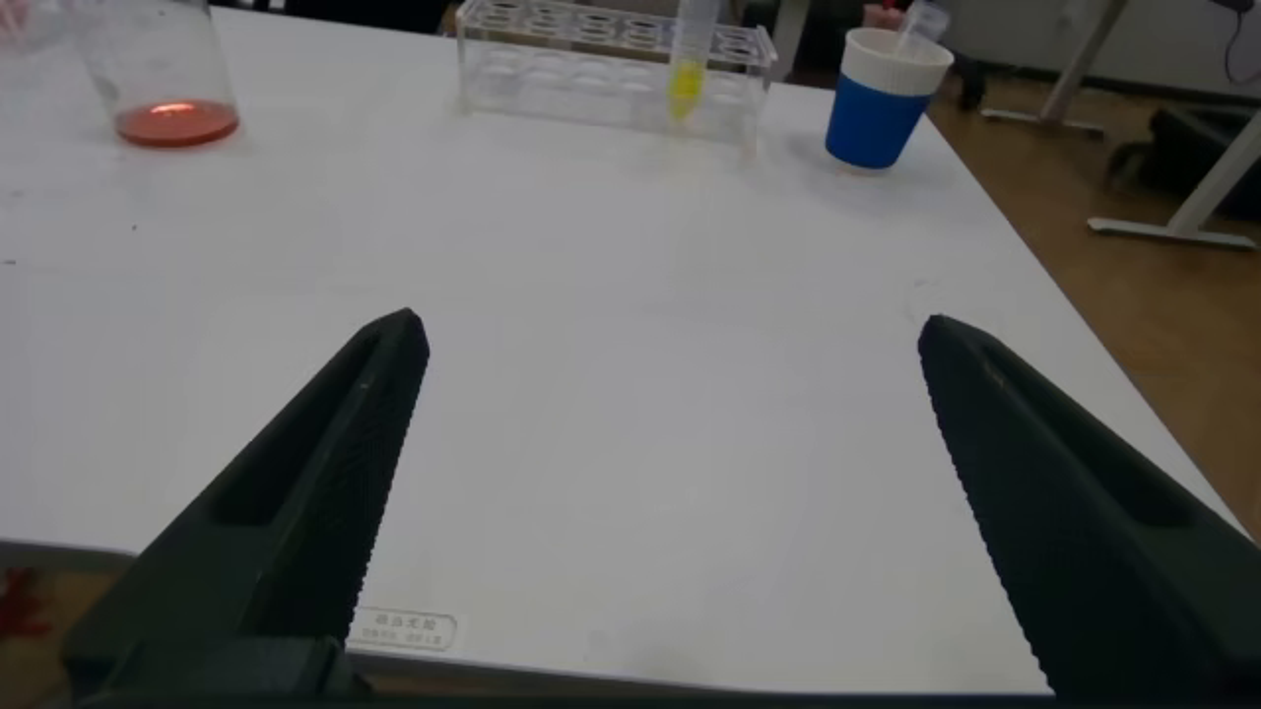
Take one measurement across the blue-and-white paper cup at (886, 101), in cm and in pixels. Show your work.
Actual size ≈ 6.4 cm
Endpoints: (837, 89), (923, 111)
Apparent size = sqrt((923 - 837)^2 + (111 - 89)^2) = 89 px
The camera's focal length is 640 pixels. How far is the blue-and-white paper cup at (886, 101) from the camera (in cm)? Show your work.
Depth = focal length * actual size / apparent size = 640 * 6.4 / 89 = 46.0 cm
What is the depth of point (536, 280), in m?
0.365
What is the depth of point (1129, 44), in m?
3.132
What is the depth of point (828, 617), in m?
0.239
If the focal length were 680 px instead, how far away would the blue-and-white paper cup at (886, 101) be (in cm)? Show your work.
Depth = focal length * actual size / apparent size = 680 * 6.4 / 89 = 48.9 cm
